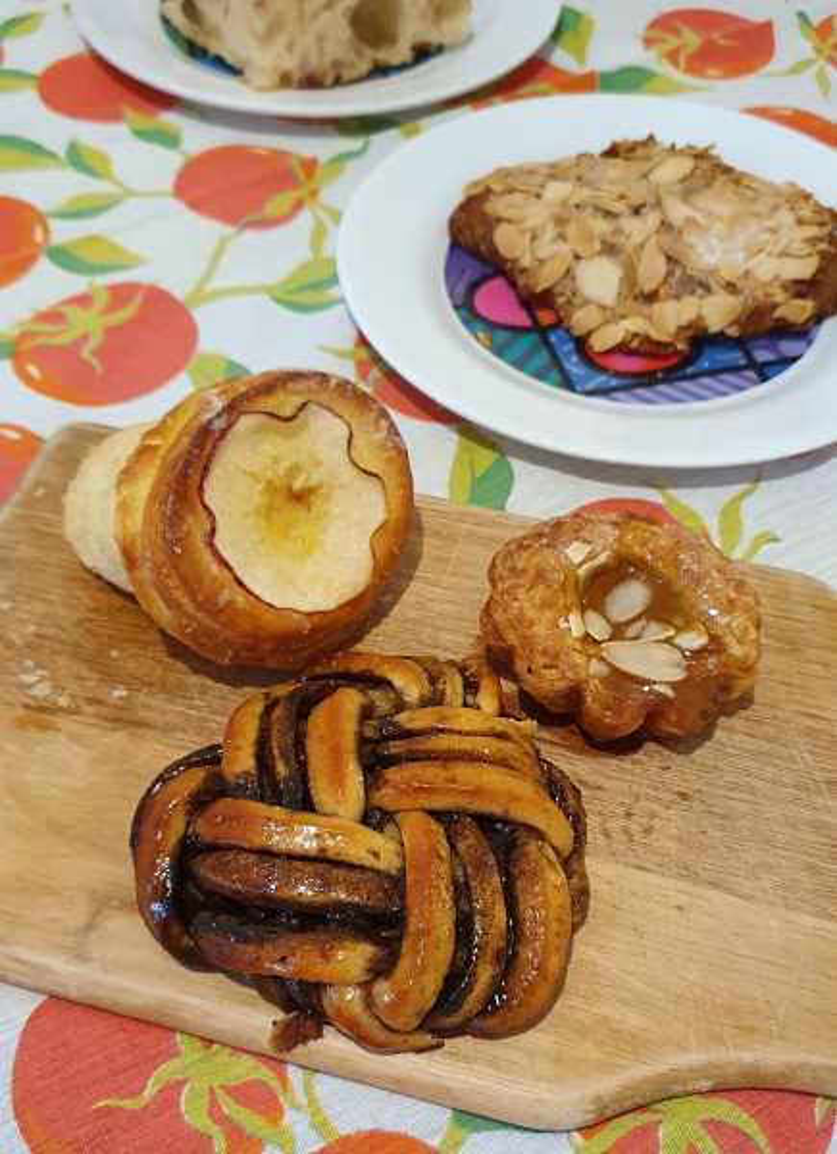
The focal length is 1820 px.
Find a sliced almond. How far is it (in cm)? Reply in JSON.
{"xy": [647, 660], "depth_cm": 49.0}
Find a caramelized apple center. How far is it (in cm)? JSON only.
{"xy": [295, 508], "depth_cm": 50.7}
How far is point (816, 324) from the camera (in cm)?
63.2
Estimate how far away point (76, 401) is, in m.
0.625
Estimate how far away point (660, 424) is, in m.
0.581
